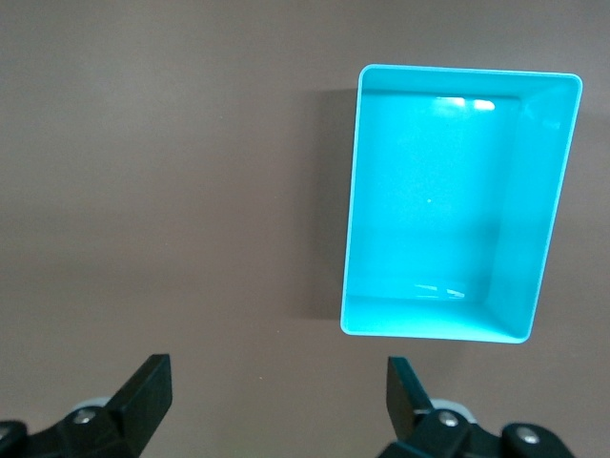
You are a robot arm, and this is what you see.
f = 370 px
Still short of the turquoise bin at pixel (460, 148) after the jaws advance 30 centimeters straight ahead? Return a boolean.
True
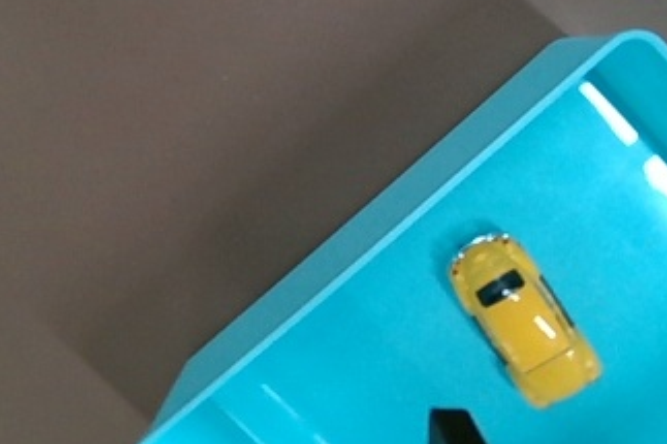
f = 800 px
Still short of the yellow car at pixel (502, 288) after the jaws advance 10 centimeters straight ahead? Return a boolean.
True
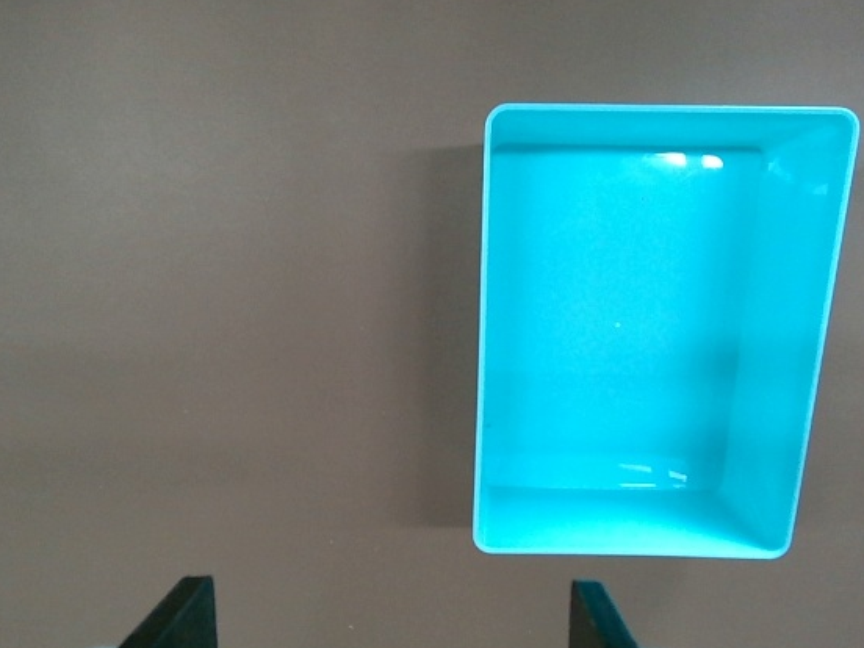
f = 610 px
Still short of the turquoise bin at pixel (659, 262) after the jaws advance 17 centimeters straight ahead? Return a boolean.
True
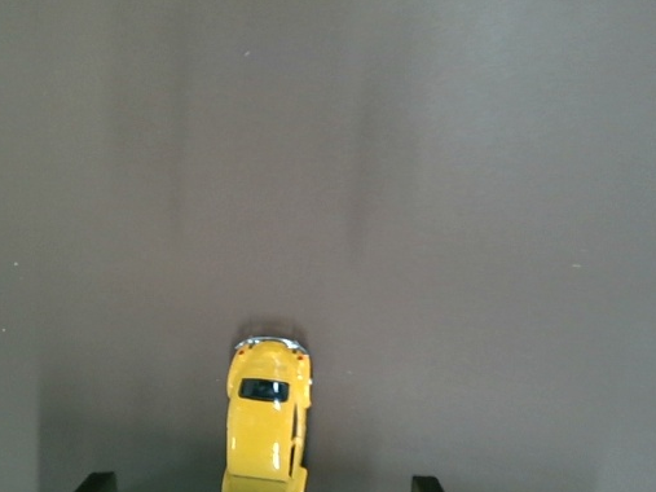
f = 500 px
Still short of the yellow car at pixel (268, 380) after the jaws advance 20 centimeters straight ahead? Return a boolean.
False
